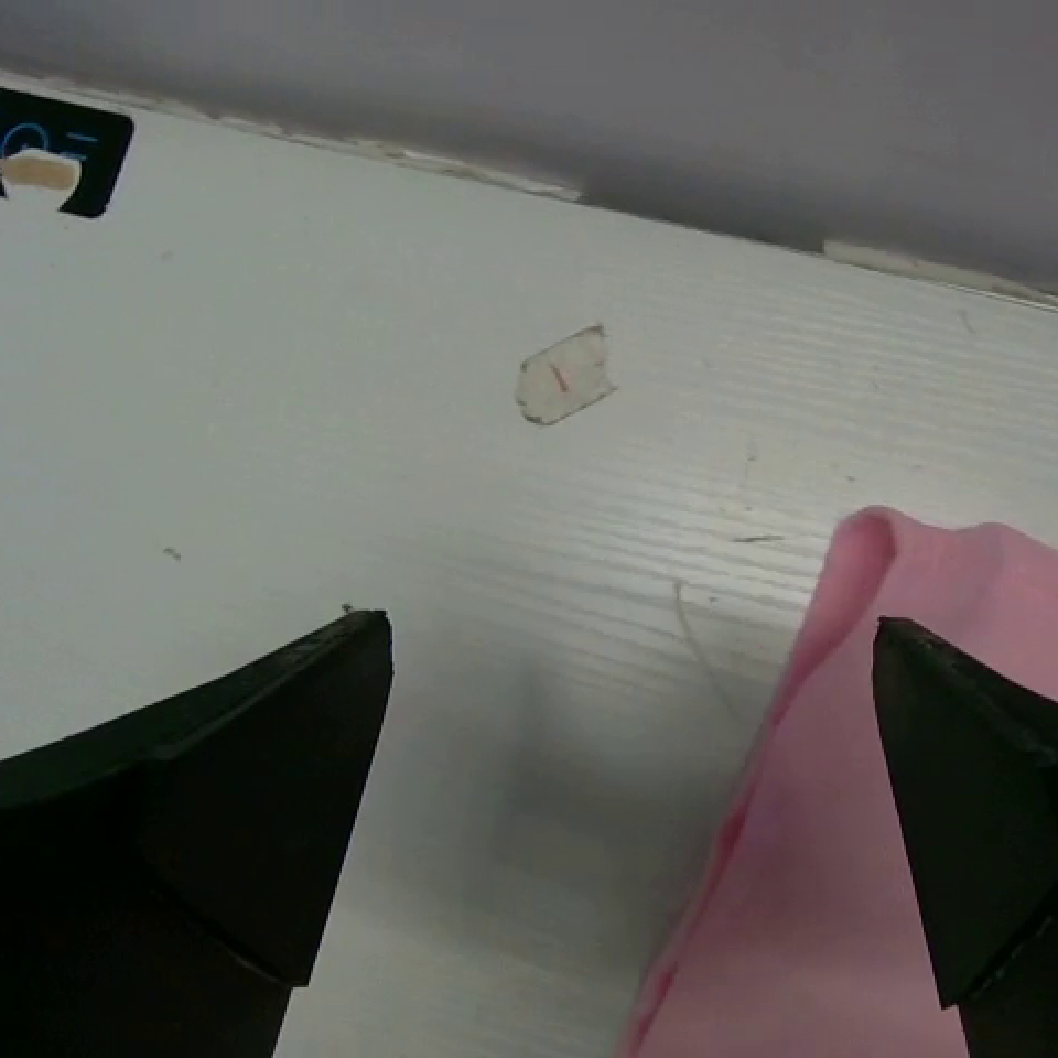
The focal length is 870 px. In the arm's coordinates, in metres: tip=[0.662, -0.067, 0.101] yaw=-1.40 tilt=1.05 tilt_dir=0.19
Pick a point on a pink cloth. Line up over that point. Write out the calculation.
Pink cloth: at (794, 957)
Spot straight below the gripper: (654, 651)
Error right in the image: about 0.035 m
Error up in the image: about -0.075 m
Image right, in the arm's axes = (cos(yaw), sin(yaw)) = (cos(-1.40), sin(-1.40)) = (0.170, -0.985)
Image up, in the arm's axes = (-sin(yaw), cos(yaw)) = (0.985, 0.170)
Move = error right * image right + error up * image up = 0.035 * (0.170, -0.985) + (-0.075) * (0.985, 0.170) = (-0.068, -0.047) m
Goal = tip + move = (0.662, -0.067) + (-0.068, -0.047) = (0.594, -0.114) m
Distance to move = sqrt((-0.068)^2 + (-0.047)^2) = 0.083 m
Lined up to begin with (within 0.02 m)? 0.083 >= 0.02, so no
